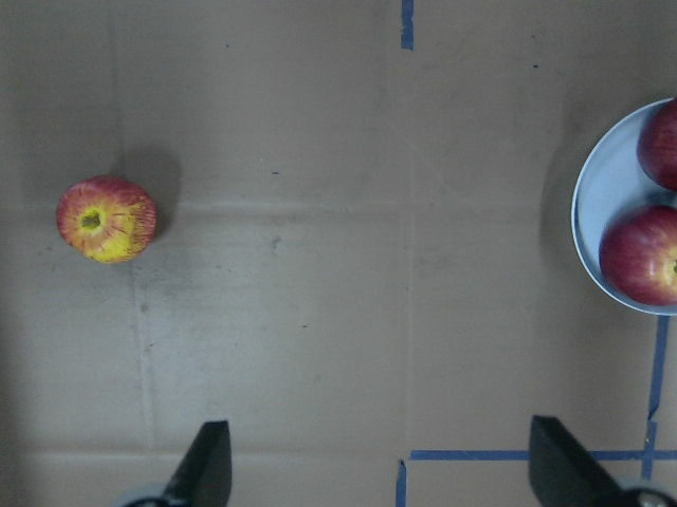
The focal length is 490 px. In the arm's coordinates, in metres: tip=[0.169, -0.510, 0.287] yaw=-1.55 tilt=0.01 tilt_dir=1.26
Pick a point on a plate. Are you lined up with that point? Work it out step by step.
Plate: at (611, 185)
Going straight down, the gripper lands at: (360, 287)
Gap right in the image ~ 0.217 m
Gap up in the image ~ 0.088 m
Image right, in the arm's axes = (cos(yaw), sin(yaw)) = (cos(-1.55), sin(-1.55)) = (0.021, -1.000)
Image up, in the arm's axes = (-sin(yaw), cos(yaw)) = (1.000, 0.021)
Move = gap right * image right + gap up * image up = 0.217 * (0.021, -1.000) + 0.088 * (1.000, 0.021) = (0.093, -0.215) m
Goal = tip + move = (0.169, -0.510) + (0.093, -0.215) = (0.262, -0.725) m
Length of the move = sqrt(0.093**2 + (-0.215)**2) = 0.234 m
Lined up (within 0.02 m)? 0.234 >= 0.02, so no
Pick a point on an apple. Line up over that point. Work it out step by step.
Apple: at (107, 213)
Going straight down, the gripper lands at: (360, 287)
Gap right in the image ~ -0.195 m
Gap up in the image ~ 0.072 m
Image right, in the arm's axes = (cos(yaw), sin(yaw)) = (cos(-1.55), sin(-1.55)) = (0.021, -1.000)
Image up, in the arm's axes = (-sin(yaw), cos(yaw)) = (1.000, 0.021)
Move = gap right * image right + gap up * image up = -0.195 * (0.021, -1.000) + 0.072 * (1.000, 0.021) = (0.068, 0.197) m
Goal = tip + move = (0.169, -0.510) + (0.068, 0.197) = (0.237, -0.313) m
Length of the move = sqrt(0.068**2 + 0.197**2) = 0.208 m
Lined up already (within 0.02 m)? 0.208 >= 0.02, so no
